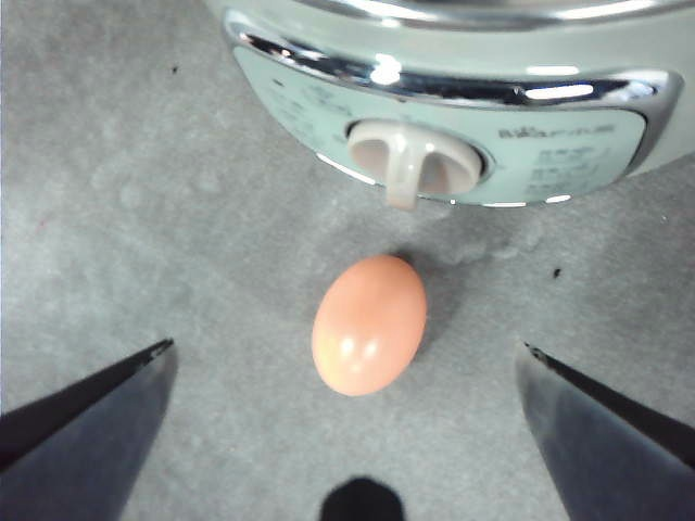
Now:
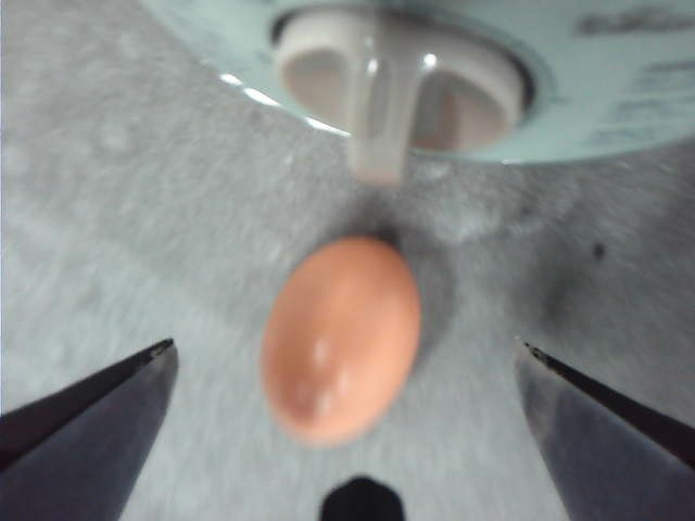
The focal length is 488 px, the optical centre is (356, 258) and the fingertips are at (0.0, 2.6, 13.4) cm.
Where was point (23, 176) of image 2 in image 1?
[136, 208]
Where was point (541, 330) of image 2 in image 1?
[515, 329]
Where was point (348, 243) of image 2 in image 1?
[377, 259]
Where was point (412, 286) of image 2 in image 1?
[421, 293]
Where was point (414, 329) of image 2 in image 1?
[421, 324]
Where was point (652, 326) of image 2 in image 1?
[596, 328]
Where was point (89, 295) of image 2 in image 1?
[181, 296]
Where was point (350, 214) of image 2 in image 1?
[378, 241]
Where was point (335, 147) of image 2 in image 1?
[368, 194]
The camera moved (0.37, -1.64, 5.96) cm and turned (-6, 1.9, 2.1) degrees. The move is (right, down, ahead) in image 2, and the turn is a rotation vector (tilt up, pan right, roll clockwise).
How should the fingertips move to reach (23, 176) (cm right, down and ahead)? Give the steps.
Same point in image 1: (136, 208)
Lens distortion: small
Without the rotation = (136, 208) rotated by (6, -1.9, -2.1) degrees = (110, 163)
Parallax in x = 110 - 23 = 87 px
Pixels from centre = 110 - 356 = -246 px
Depth = (focal length × move right - pixels from centre × move ahead) / parallax = (488 × 0.37 - (-246) × 5.96) / 87 = (180.56 - (-1466.16)) / 87 = 1646.72 / 87 = 18.9 cm
Right of the camera = (x - centre x) × depth / focal length = (23 - 356) × 18.9 / 488 = -12.9 cm
Down from the camera = (y - centre y) × depth / focal length = (176 - 258) × 18.9 / 488 = -3.2 cm
From the fingertips = (right, down, depth) - fingertips = (-12.9, -3.2, 18.9) - (0.0, 2.6, 13.4) = (-12.9, -5.8, 5.5) cm
Is that point where the fingertips would close? no
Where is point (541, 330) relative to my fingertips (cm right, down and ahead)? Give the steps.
Same point in image 1: (515, 329)
Lens distortion: small
Without the rotation = (515, 329) rotated by (6, -1.9, -2.1) degrees = (497, 272)
Parallax in y = 272 - 330 = -58 px
Pixels from centre = 272 - 258 = 14 px
Depth = (focal length × move down - pixels from centre × move ahead) / parallax = (488 × (-1.64) - 14 × 5.96) / (-58) = (-800.32 - 83.44) / (-58) = -883.76 / (-58) = 15.2 cm
Right of the camera = (x - centre x) × depth / focal length = (541 - 356) × 15.2 / 488 = 5.8 cm
Down from the camera = (y - centre y) × depth / focal length = (330 - 258) × 15.2 / 488 = 2.2 cm
From the fingertips = (right, down, depth) - fingertips = (5.8, 2.2, 15.2) - (0.0, 2.6, 13.4) = (5.8, -0.4, 1.8) cm
Is that point where the fingertips would close? no
